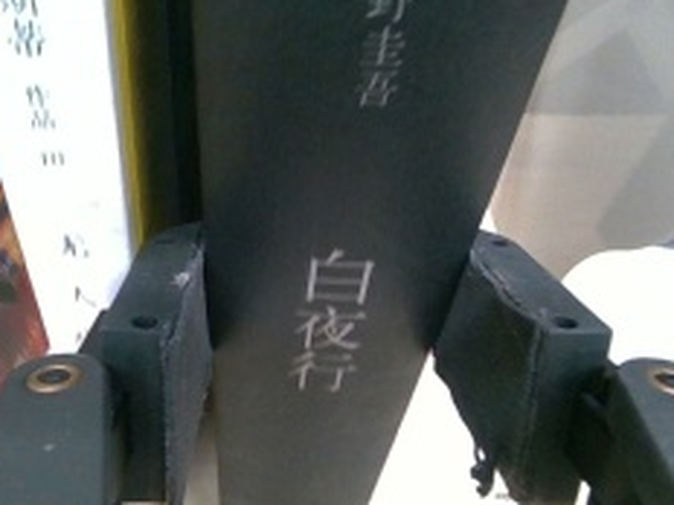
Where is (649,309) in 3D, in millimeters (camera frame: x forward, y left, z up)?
(271, -126, -23)

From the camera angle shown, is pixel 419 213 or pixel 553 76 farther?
pixel 553 76

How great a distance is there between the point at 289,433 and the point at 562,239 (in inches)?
5.09

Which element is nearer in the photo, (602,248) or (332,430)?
(332,430)

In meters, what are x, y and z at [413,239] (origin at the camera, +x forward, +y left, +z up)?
(0.082, -0.010, 0.002)

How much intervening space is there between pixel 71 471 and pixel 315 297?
4.1 centimetres

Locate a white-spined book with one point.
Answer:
(36,114)

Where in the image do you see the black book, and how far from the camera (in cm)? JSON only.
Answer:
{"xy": [338, 230], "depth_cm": 7.9}

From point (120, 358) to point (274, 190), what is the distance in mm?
27

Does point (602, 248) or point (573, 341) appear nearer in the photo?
point (573, 341)

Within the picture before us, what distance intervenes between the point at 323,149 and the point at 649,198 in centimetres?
12.2

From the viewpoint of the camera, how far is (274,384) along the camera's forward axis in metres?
0.099

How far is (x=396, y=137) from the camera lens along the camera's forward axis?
0.233 feet

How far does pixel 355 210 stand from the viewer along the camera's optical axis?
0.253ft

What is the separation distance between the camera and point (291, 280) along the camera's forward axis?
0.084 meters

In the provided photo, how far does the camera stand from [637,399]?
0.069 metres

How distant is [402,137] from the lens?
7.1 centimetres

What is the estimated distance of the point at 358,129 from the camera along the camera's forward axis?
70 mm

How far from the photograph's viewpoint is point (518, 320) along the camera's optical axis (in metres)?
0.081
